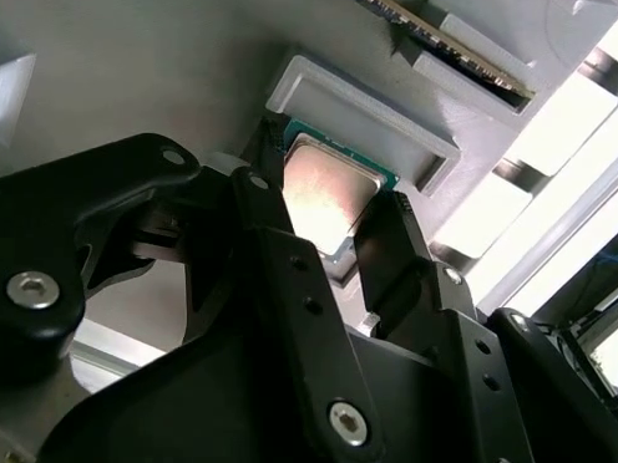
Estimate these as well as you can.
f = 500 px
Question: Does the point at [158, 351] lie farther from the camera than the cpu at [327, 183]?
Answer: Yes

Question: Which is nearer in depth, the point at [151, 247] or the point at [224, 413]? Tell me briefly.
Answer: The point at [224, 413], it seems.

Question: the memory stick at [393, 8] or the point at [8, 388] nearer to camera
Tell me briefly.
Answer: The point at [8, 388], by the look of it.

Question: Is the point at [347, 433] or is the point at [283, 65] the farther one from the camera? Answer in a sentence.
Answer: I think the point at [283, 65].

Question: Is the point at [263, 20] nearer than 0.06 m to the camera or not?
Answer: No

